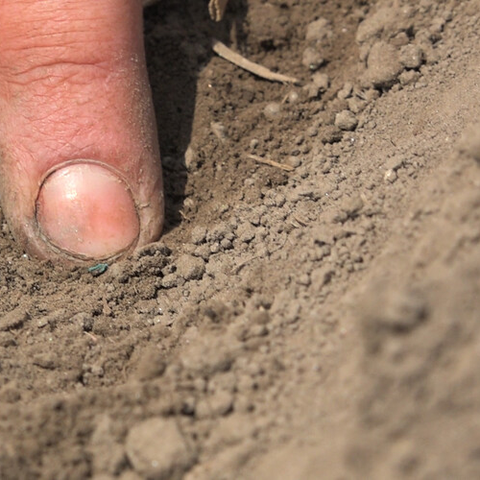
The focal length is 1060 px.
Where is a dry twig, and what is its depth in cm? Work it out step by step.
Position in the image: (250, 64)
Opposite edges: (213, 47), (297, 83)
Span in the image = sqrt((297 - 213)^2 + (83 - 47)^2) = 91 px
Actual span ≈ 1.2 cm
Depth = focal length * actual span / span in the image = 1060 * 1.2 / 91 = 14.0 cm
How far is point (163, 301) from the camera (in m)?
0.12
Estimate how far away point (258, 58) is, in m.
0.14
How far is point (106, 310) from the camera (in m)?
0.12
